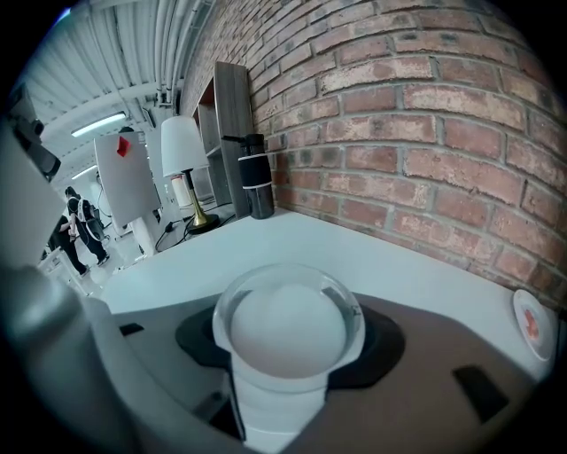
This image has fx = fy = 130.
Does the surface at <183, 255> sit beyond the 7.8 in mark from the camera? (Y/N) Y
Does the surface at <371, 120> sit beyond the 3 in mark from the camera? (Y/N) Y
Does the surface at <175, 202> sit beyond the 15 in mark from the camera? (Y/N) Y
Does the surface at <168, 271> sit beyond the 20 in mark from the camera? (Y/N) N
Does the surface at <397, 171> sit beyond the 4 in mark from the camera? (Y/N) Y
